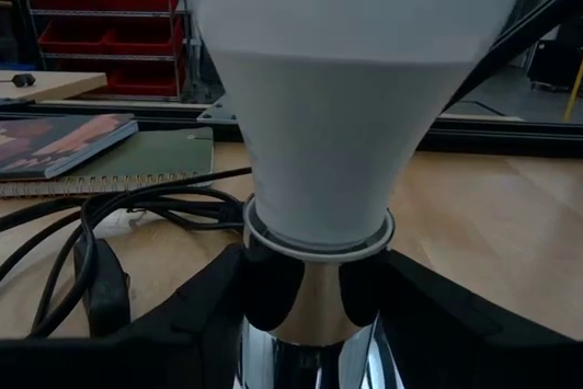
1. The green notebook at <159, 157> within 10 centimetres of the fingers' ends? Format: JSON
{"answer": false}
